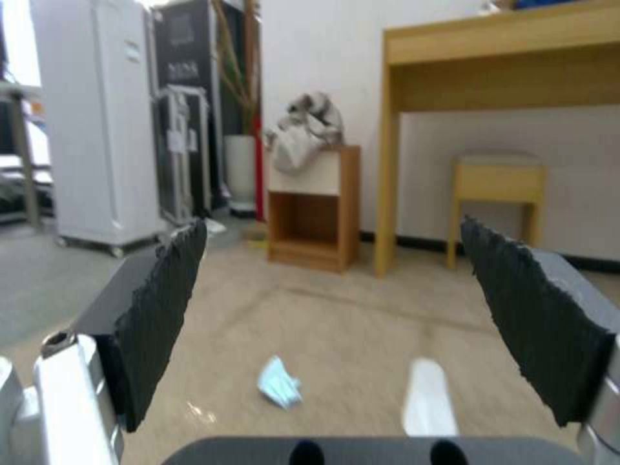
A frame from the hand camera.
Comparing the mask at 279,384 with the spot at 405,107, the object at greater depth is the spot at 405,107.
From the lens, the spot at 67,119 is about 1.6 m away.
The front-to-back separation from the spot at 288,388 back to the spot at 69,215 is 1.0 m.
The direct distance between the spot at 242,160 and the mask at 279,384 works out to 1.8 m.
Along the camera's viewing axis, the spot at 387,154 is 1.3 m out.
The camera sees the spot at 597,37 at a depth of 1.0 m.
